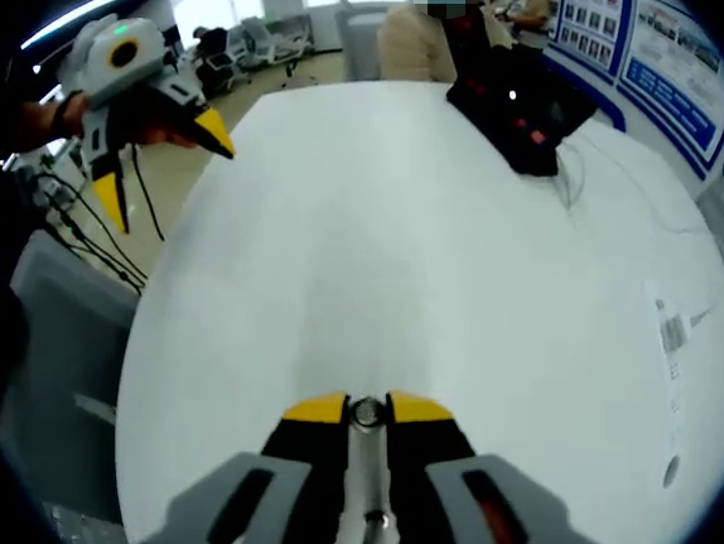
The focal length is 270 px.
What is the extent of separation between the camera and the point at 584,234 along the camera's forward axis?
212 mm

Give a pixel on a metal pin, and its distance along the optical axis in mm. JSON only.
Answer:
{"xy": [367, 475], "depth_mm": 132}

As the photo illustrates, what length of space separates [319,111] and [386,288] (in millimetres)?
324

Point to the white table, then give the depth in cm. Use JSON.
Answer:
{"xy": [402, 248], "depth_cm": 21.7}

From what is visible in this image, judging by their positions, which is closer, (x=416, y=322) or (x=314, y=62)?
(x=416, y=322)

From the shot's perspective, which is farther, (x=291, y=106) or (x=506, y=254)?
(x=291, y=106)

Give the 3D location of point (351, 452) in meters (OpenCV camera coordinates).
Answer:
(-0.008, 0.115, 0.141)

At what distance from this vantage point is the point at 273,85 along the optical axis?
247.9 cm

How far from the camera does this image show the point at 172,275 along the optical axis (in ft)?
0.73

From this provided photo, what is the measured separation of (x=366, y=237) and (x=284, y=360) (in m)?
0.12

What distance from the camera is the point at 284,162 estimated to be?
0.29 m

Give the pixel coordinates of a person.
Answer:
(447,33)

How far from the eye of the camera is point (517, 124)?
254 millimetres

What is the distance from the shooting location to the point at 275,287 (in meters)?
0.21

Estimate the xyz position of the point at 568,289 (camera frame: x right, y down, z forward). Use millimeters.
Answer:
(183, 16, 183)

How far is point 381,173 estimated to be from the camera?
0.879ft

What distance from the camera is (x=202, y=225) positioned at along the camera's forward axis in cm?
25.3

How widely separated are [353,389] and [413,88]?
0.48 meters

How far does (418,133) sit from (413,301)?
0.24 meters
